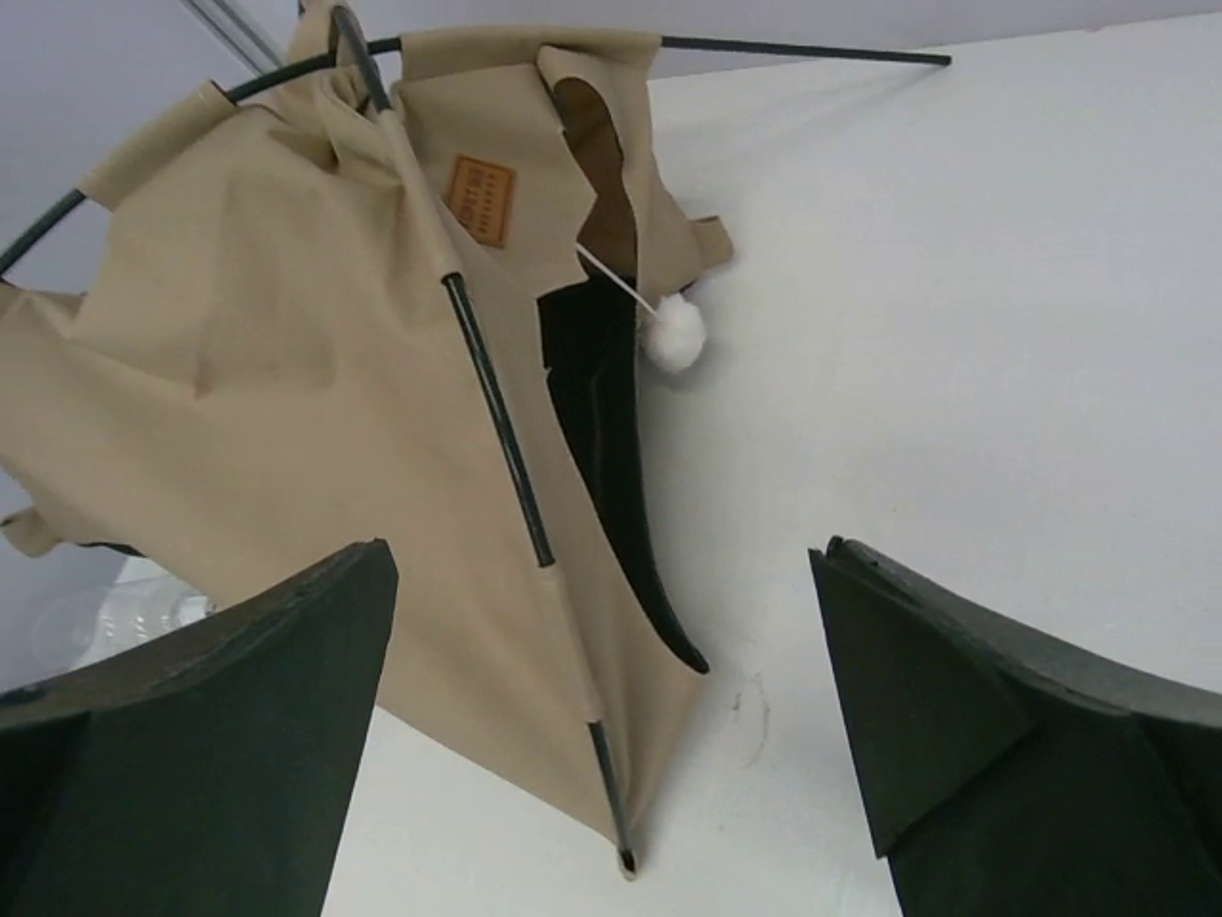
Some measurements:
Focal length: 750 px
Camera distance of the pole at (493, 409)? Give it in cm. Looks like 25.9 cm.
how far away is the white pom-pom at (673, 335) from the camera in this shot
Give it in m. Looks like 0.448 m.
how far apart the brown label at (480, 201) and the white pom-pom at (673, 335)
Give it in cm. Best guess: 14.9 cm.
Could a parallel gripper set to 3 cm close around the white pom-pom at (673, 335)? no
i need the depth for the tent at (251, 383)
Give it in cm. Estimated at 33.6 cm.
